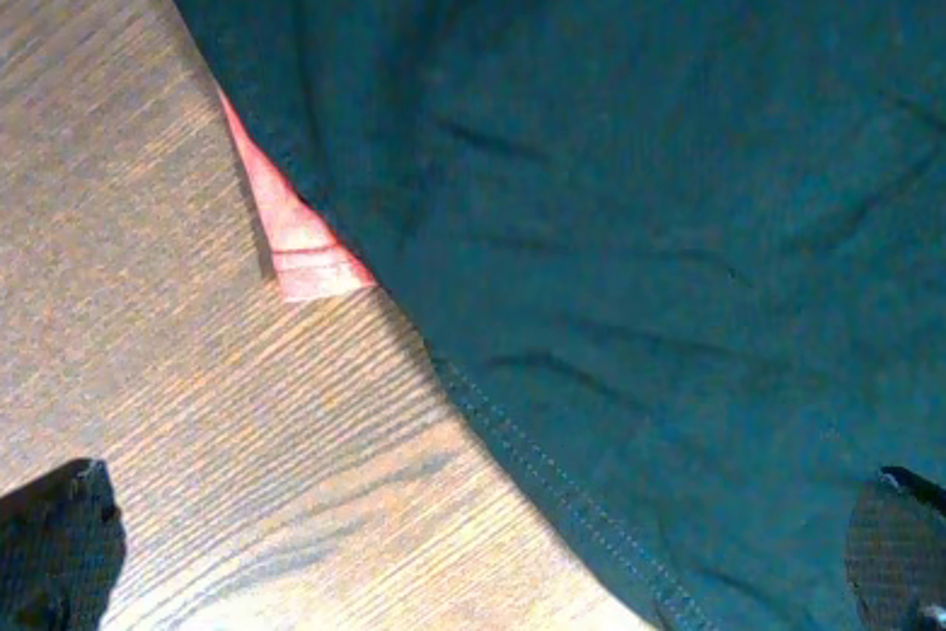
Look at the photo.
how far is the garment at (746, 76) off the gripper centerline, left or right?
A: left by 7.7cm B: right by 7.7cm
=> B
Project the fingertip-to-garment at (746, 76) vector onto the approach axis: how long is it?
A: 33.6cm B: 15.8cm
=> B
